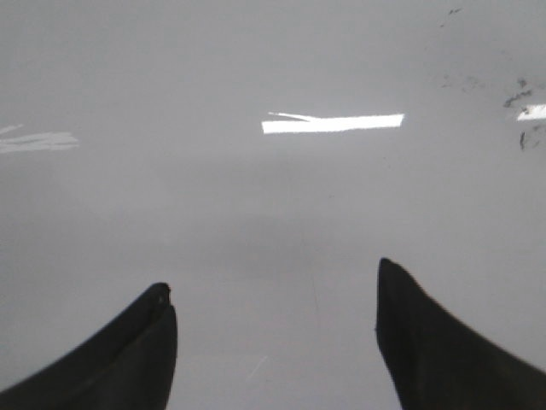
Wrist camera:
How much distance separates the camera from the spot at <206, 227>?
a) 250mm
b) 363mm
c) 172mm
b
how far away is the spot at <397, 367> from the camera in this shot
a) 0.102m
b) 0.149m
a
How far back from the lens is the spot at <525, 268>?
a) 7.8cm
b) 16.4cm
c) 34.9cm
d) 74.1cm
c
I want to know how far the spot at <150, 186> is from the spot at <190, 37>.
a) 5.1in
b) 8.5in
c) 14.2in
a
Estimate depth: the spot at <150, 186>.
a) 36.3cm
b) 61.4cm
a
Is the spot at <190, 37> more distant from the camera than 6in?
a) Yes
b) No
a
